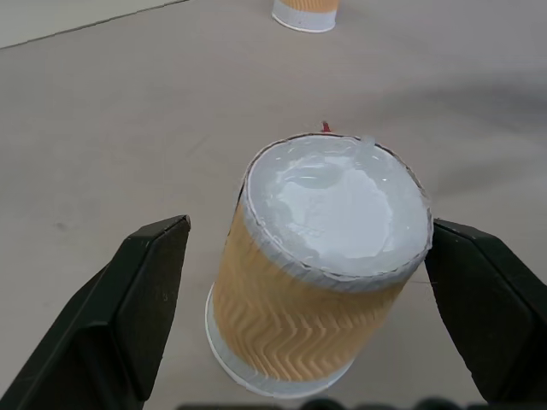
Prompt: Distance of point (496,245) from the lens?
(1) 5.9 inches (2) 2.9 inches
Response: (2) 2.9 inches

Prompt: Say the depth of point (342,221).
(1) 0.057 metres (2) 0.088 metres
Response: (2) 0.088 metres

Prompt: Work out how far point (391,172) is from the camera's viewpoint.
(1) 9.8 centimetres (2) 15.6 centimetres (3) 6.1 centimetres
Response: (1) 9.8 centimetres

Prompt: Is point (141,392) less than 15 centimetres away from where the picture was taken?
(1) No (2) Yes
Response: (2) Yes

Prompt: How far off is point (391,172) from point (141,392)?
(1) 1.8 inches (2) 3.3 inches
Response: (2) 3.3 inches

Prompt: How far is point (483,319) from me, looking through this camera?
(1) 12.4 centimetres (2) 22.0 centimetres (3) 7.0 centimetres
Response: (3) 7.0 centimetres

